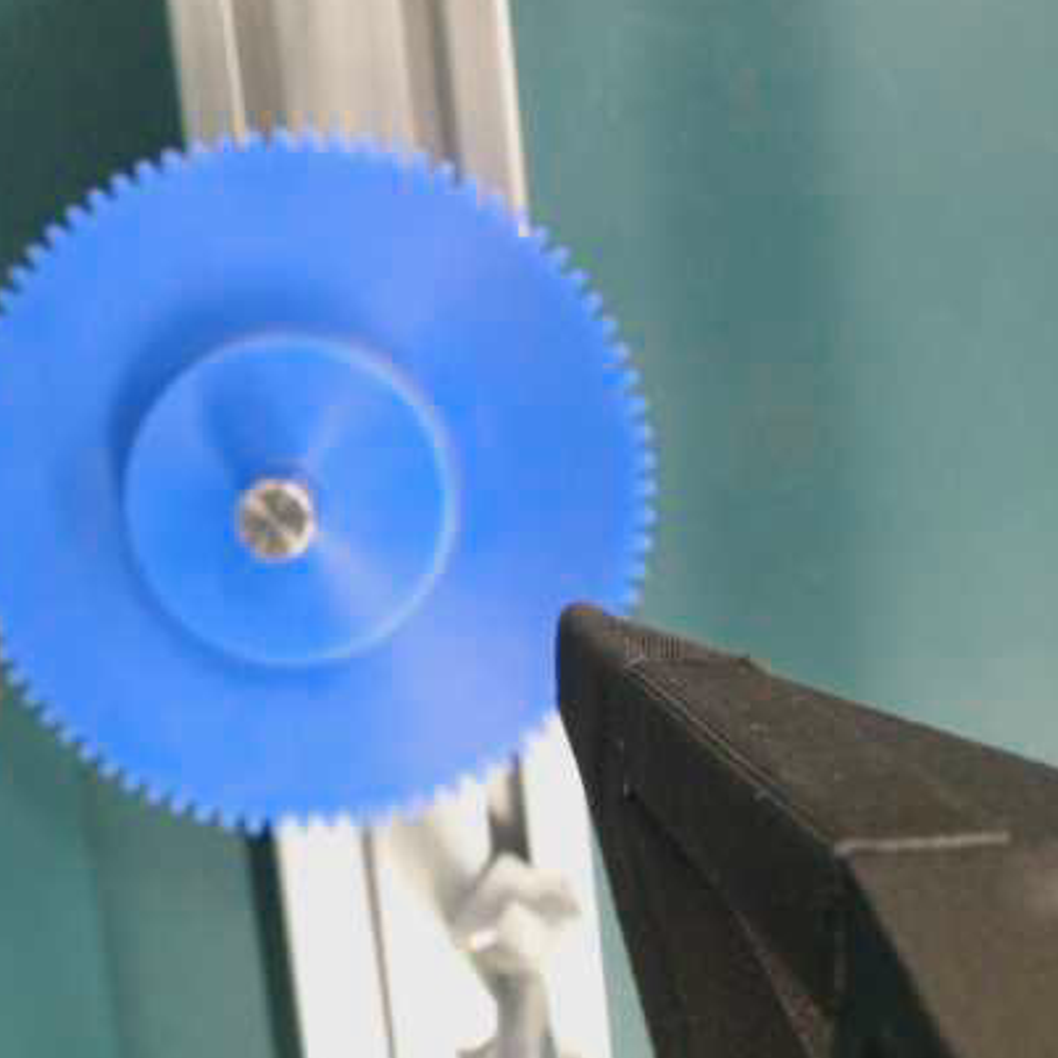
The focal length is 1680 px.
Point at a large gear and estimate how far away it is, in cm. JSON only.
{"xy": [301, 435], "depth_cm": 27.9}
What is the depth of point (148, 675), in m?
0.297
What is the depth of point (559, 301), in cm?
28.1
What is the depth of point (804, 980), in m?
0.105
